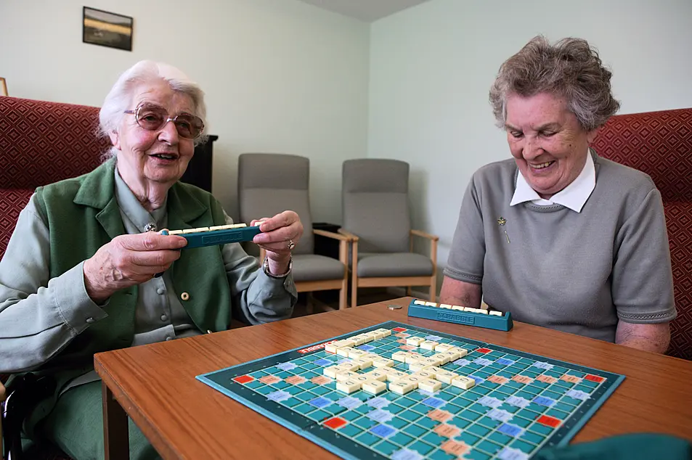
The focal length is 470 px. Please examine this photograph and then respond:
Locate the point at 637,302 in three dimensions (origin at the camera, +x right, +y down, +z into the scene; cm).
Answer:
(75, 19, 122)

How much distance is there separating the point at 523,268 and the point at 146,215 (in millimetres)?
1093

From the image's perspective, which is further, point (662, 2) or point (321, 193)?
point (321, 193)

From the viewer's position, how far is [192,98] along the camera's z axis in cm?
145

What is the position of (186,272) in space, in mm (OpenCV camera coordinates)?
(-458, 122, 1356)

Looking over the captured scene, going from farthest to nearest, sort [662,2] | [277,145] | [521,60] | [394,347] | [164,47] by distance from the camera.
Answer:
[277,145], [164,47], [662,2], [521,60], [394,347]

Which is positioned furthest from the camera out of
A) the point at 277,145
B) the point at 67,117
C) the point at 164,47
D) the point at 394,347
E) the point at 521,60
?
the point at 277,145

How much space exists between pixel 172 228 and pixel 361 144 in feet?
12.7

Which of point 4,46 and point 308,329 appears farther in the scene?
point 4,46

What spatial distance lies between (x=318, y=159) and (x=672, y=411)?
420 centimetres

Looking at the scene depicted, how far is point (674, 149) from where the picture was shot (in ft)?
5.19

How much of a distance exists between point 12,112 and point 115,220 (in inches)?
23.8

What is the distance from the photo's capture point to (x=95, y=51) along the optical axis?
342 centimetres

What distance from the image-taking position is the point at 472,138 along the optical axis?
409 centimetres

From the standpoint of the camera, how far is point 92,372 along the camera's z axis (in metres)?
1.10

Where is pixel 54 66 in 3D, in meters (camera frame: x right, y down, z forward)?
(-2.02, -1.13, 3.27)

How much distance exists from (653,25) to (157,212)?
10.7 feet

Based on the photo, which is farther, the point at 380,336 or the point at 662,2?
the point at 662,2

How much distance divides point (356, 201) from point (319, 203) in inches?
28.7

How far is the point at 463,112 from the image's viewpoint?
163 inches

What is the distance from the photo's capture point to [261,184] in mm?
3814

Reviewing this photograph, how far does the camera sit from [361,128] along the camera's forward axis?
16.7 ft

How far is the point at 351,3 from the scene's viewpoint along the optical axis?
14.6 ft
